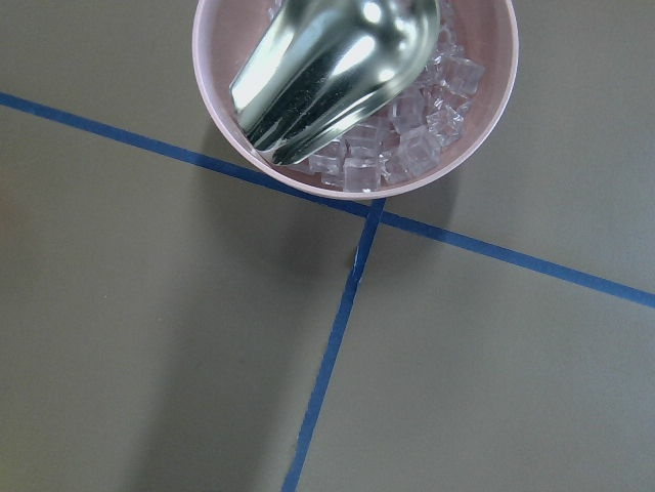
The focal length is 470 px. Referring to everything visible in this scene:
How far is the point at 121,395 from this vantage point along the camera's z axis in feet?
1.18

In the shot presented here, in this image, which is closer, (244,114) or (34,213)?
(244,114)

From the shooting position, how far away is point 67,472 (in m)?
0.35

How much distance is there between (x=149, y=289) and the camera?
369 millimetres

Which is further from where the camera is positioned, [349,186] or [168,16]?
[168,16]

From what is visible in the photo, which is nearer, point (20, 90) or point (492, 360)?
point (492, 360)

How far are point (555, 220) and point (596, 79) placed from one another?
0.12 m

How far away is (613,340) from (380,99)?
0.26 metres

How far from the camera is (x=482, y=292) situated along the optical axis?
36.9 centimetres

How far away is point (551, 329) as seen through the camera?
0.37m

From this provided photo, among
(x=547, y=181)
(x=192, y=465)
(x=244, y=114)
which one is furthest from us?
(x=547, y=181)

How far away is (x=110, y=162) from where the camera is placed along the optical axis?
1.247ft

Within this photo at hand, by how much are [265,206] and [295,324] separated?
3.77 inches

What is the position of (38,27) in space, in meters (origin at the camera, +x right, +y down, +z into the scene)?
(-0.243, -0.182, 0.394)

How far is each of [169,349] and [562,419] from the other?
0.30 meters

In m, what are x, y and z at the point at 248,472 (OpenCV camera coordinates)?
(-0.060, 0.170, 0.353)

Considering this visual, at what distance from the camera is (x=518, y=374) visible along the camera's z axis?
1.189 feet

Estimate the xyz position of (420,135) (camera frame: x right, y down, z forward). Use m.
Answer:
(0.064, -0.076, 0.332)

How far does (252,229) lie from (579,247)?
0.26 meters

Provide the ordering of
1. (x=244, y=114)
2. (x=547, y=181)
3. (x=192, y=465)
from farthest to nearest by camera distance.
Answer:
1. (x=547, y=181)
2. (x=192, y=465)
3. (x=244, y=114)

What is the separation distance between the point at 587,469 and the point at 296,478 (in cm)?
21.9

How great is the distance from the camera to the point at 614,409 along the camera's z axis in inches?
14.16

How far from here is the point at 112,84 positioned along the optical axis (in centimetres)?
38.8
